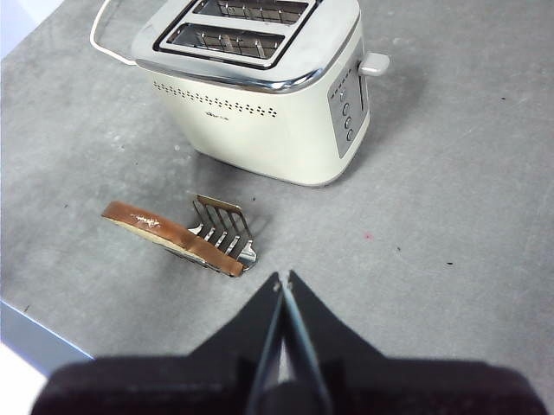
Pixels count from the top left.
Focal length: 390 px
**Question:** what's the forward distance to the bread at (169, 230) from the fingertips along the approach axis
Give it in centimeters. A rough figure will do.
**Answer:** 21 cm

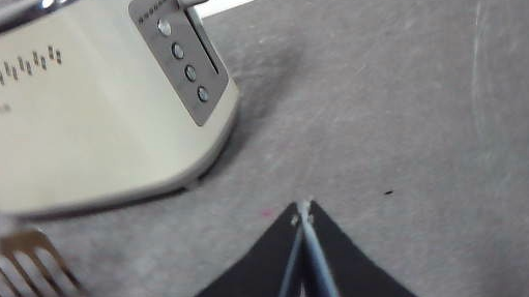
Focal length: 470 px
**Question:** what's the forward distance to the rack at (21, 270) from the fingertips along the approach axis
Give it in centimeters. A rough figure will do.
**Answer:** 18 cm

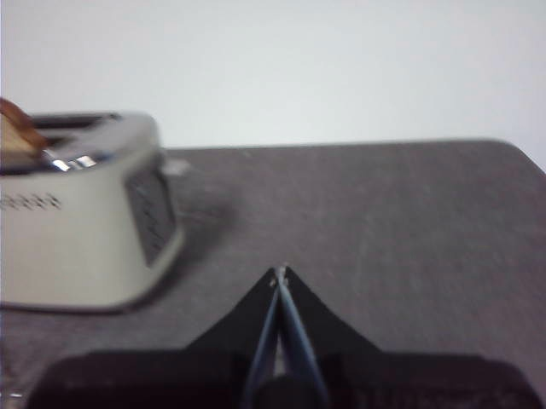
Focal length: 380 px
**Question:** what's the forward distance to the toaster at (82, 214) from the fingertips along the approach axis
Give it in centimeters. A rough figure will do.
**Answer:** 21 cm

